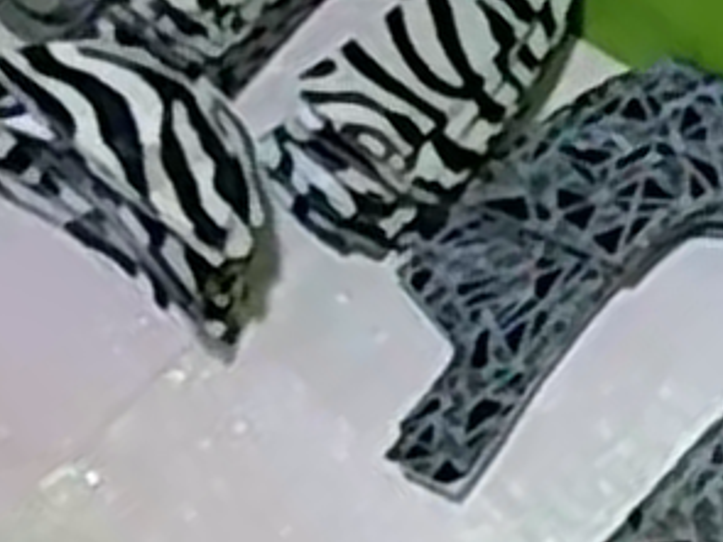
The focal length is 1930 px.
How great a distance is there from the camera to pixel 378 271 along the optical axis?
0.700m

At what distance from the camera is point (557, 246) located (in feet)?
2.257

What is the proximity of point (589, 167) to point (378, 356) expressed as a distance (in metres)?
0.103

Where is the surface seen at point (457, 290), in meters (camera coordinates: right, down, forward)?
(0.034, 0.007, 0.688)

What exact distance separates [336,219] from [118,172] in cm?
8.4

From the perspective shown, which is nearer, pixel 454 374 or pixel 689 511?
pixel 689 511

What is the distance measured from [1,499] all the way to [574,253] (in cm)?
21.5

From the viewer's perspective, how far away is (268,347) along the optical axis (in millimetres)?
698

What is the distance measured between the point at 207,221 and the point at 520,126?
135 millimetres

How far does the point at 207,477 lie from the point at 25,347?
0.283 ft

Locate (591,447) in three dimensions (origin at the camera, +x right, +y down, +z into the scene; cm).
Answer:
(7.8, 5.9, 65.0)

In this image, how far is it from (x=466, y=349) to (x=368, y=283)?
46 millimetres

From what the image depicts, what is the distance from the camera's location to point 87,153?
2.213 ft

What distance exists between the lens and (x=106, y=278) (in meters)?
0.713

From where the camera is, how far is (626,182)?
2.277 feet

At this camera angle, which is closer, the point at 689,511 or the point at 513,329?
the point at 689,511

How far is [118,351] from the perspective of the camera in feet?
2.301

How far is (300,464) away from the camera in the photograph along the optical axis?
0.668 m

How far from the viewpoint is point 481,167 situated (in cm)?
69.8

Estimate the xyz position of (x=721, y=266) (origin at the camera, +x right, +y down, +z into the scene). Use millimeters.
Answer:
(128, -2, 679)
